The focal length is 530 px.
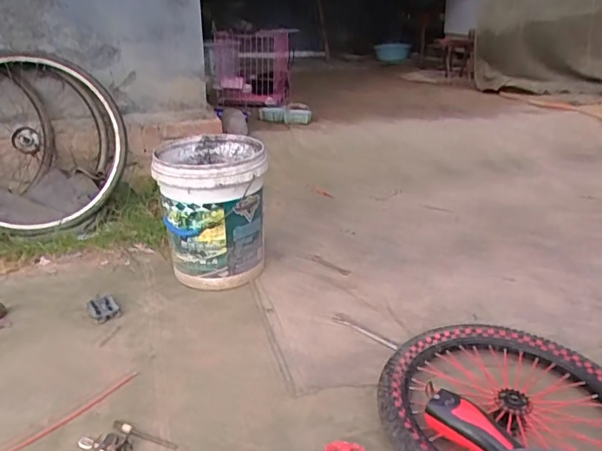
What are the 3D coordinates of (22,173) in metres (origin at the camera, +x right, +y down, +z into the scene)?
(-0.991, -0.183, 1.881)

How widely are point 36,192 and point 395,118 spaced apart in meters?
1.55

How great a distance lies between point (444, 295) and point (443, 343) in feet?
0.92

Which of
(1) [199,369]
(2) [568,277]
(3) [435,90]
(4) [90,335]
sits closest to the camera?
(1) [199,369]

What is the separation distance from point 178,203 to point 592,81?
178.3 cm

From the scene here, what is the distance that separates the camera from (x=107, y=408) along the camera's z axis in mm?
1059

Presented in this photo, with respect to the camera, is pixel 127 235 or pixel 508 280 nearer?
pixel 508 280

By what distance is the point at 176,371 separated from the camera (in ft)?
3.79

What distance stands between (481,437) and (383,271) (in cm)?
67.5

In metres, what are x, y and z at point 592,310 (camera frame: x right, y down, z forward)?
(0.717, 0.211, 1.305)

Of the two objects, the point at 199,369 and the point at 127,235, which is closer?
the point at 199,369

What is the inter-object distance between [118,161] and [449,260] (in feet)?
4.03

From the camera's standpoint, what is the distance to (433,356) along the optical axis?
1125 mm

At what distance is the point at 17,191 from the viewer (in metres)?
1.89

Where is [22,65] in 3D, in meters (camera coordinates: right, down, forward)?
(-0.921, -0.528, 1.747)

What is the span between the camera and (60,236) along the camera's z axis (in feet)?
5.63

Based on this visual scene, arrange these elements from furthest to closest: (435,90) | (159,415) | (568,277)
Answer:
(435,90) → (568,277) → (159,415)

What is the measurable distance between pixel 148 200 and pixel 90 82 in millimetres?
492

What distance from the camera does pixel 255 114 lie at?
2.83 meters

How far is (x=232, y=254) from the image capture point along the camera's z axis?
146.9 cm

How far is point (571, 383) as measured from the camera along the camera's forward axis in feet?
3.43

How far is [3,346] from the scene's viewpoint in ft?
4.05
